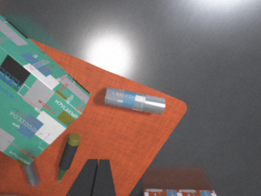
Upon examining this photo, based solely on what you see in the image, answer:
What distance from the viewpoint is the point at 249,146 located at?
246mm

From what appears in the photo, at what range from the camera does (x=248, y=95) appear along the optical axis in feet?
0.70

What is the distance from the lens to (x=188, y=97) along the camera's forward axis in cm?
21.1

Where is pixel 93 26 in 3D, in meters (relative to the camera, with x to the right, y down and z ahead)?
(-0.041, -0.076, 0.173)

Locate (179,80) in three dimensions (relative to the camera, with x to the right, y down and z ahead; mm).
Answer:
(57, -20, 202)

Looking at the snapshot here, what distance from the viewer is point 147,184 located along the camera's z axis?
0.886ft

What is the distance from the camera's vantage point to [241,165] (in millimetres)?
259

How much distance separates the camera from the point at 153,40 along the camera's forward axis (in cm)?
18.2

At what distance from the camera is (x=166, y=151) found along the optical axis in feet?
0.80

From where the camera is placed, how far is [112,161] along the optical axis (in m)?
0.25

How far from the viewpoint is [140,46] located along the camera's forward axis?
184mm

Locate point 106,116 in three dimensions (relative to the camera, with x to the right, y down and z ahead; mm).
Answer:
(-34, 26, 215)
